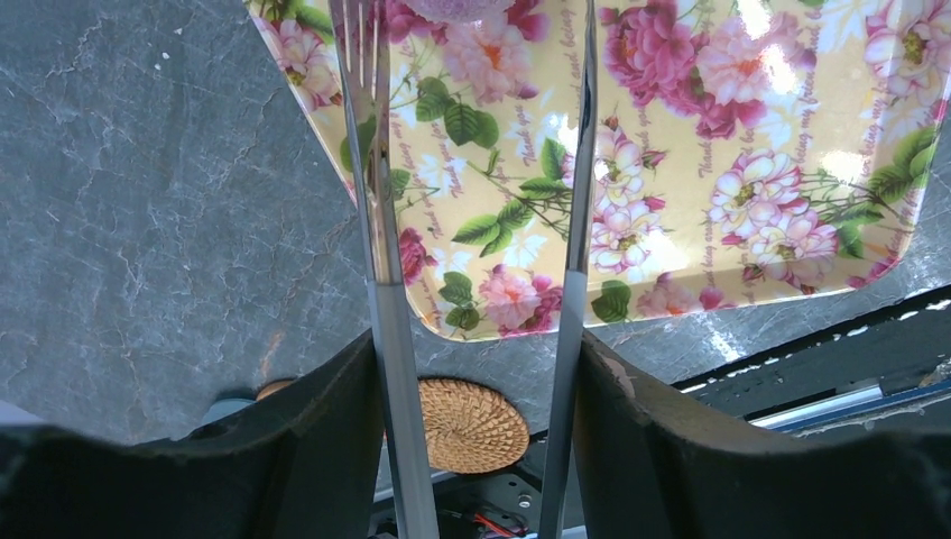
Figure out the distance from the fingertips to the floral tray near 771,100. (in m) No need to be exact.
0.13 metres

